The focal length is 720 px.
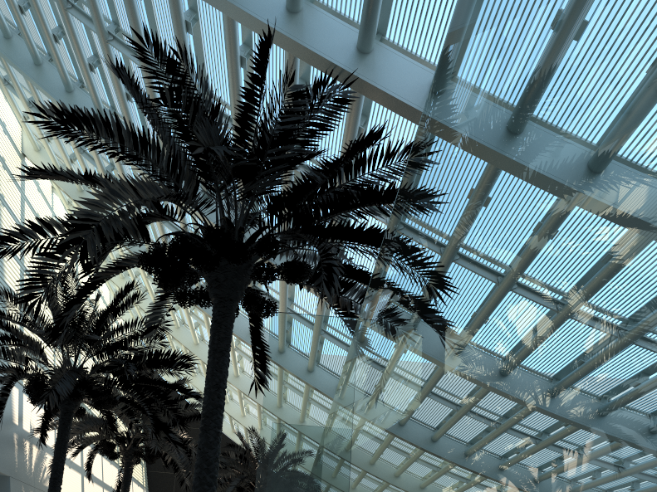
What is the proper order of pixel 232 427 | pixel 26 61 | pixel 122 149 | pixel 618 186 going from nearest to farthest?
1. pixel 618 186
2. pixel 122 149
3. pixel 26 61
4. pixel 232 427

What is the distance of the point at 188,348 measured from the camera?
25.8m

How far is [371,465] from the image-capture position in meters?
2.87

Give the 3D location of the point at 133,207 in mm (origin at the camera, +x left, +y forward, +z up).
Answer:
(1733, 6515, 332)

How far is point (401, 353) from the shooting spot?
240 cm

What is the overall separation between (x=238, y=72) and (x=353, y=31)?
234 centimetres

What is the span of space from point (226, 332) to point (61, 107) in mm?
2869

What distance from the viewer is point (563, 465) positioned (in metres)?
0.92

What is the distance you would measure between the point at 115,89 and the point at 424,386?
1275 cm

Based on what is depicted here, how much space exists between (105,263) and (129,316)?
609cm

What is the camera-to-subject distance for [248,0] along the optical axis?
29.2ft

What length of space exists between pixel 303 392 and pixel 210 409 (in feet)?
11.6

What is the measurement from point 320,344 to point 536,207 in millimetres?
3003

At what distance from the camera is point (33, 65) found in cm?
1583

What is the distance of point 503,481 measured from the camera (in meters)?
1.15

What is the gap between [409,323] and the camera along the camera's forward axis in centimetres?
230

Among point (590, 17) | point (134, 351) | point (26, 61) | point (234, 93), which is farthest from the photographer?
point (26, 61)

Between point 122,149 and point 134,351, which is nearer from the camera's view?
point 122,149

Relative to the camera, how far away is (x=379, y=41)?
348 inches

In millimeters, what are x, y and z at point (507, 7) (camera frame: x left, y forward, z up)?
(-345, 1542, 453)

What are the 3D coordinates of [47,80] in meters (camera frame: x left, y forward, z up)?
(5.86, 15.68, 3.39)

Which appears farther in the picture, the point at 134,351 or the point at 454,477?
the point at 134,351

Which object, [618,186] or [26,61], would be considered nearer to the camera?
[618,186]
